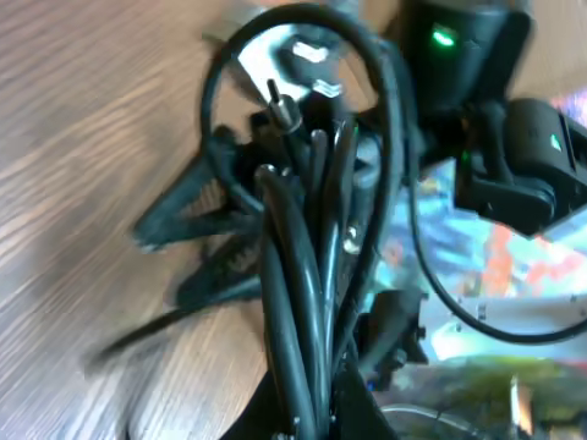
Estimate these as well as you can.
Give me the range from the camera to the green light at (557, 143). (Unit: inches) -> 9.0 inches or so.
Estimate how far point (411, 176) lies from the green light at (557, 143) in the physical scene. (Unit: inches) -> I'd say 3.5 inches.
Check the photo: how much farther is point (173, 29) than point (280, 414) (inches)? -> 17.0 inches more distance.
